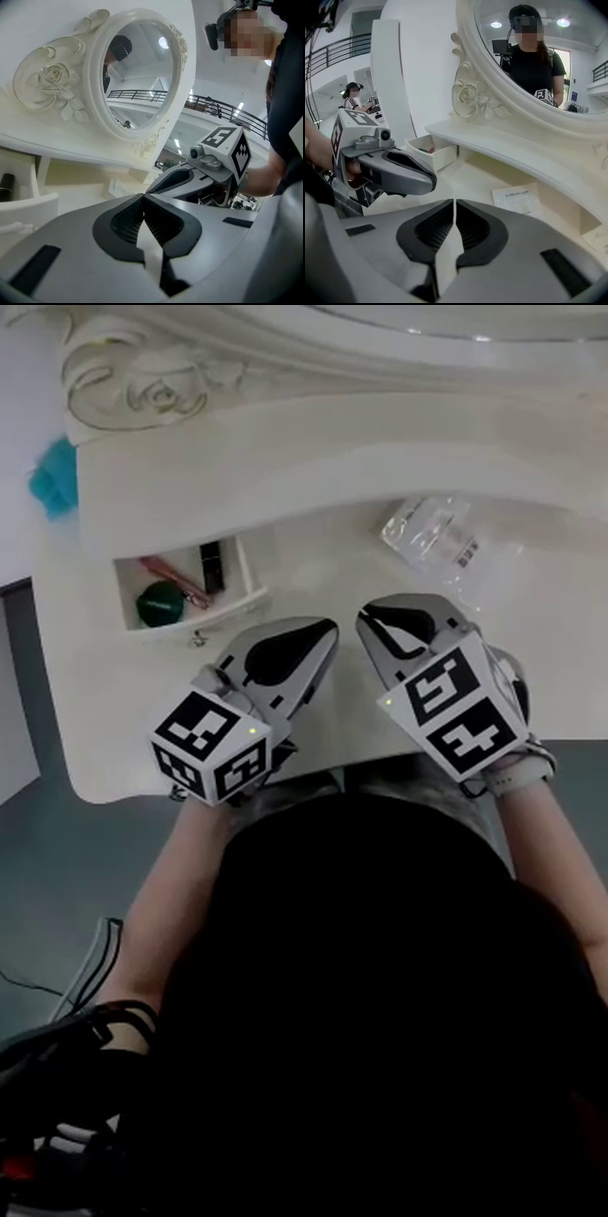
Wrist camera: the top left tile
> Report the depth difference of pixel (149, 129) with respect to pixel (77, 109). Measure in cm. Format: JSON
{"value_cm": 30.3}
> At what distance from the camera does pixel (132, 169) appear in cm? Format: JSON
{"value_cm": 44.8}
> Please tell me whether pixel (93, 131) or pixel (191, 120) is farther from the camera. Format: JSON
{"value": "pixel (191, 120)"}
> How far is pixel (150, 188) from me, looking through this camera in cm? Format: JSON
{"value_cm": 14.6}
